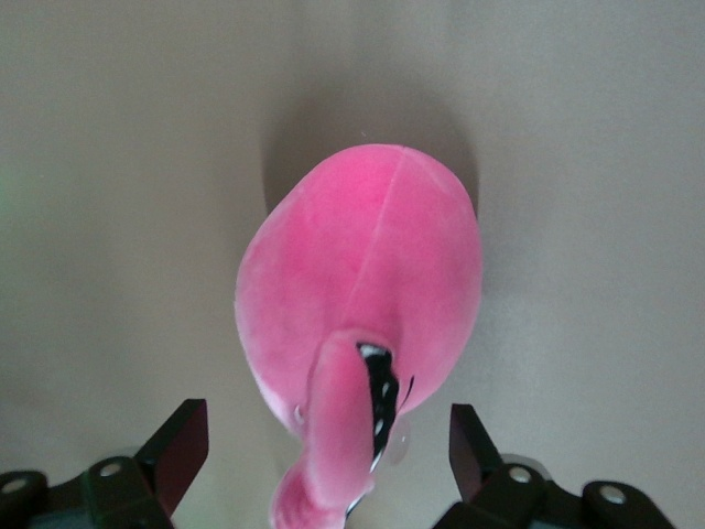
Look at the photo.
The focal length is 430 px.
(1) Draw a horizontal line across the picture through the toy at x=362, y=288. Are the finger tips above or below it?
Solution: In the picture, the finger tips are below the toy at x=362, y=288.
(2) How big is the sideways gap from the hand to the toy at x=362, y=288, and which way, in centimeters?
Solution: 1.3 cm right, more or less.
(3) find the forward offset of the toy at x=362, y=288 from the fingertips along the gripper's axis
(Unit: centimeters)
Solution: Roughly 1.8 cm ahead of the tips.
